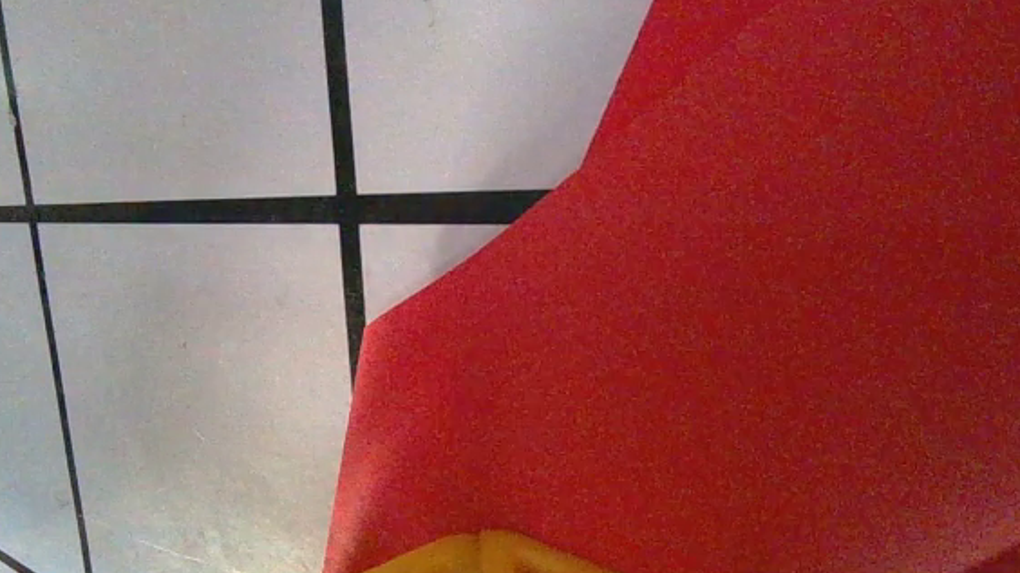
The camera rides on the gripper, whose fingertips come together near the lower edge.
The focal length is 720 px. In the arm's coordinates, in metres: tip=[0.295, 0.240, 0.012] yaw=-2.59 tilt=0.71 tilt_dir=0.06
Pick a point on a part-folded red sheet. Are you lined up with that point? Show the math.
Part-folded red sheet: pixel (740, 373)
Where the gripper would land if lowered vertically: (480, 571)
Gap right in the picture ~ 0.033 m
Gap up in the picture ~ 0.031 m
Picture right, in the arm's axes = (cos(yaw), sin(yaw)) = (cos(-2.59), sin(-2.59)) = (-0.852, -0.524)
Picture up, in the arm's axes = (-sin(yaw), cos(yaw)) = (0.524, -0.852)
Move = gap right * picture right + gap up * picture up = 0.033 * (-0.852, -0.524) + 0.031 * (0.524, -0.852) = (-0.012, -0.044) m
New position = tip + move = (0.295, 0.240) + (-0.012, -0.044) = (0.283, 0.196) m
Length of the move = sqrt((-0.012)**2 + (-0.044)**2) = 0.046 m
Lined up (within 0.02 m)? 0.046 >= 0.02, so no
